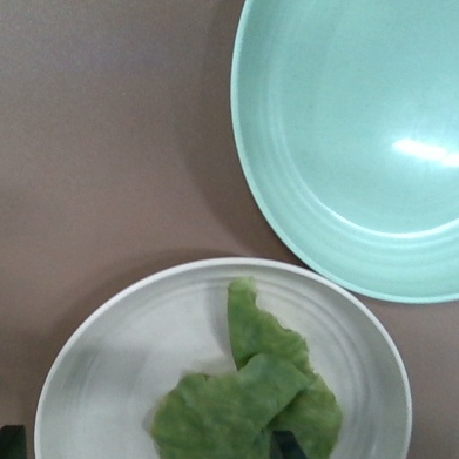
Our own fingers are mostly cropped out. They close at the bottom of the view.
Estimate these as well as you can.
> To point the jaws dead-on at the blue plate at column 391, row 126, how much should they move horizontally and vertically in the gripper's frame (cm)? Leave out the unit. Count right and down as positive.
11.3, -13.3
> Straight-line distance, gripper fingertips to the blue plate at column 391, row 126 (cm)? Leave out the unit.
18.7
